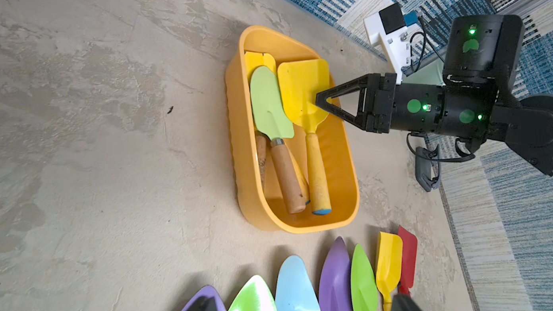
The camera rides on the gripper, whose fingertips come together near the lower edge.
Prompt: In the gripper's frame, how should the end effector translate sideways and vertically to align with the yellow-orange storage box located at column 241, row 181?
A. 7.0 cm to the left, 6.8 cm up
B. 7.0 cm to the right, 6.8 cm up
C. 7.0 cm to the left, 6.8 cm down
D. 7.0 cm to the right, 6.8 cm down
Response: C

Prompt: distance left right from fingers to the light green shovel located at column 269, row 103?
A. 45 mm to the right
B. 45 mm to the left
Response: B

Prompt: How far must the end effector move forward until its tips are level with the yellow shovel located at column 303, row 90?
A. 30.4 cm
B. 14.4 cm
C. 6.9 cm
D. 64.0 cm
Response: A

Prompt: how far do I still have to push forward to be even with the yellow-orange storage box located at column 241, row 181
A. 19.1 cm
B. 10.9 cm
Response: A

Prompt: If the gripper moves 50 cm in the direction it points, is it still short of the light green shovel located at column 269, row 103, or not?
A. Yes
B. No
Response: B

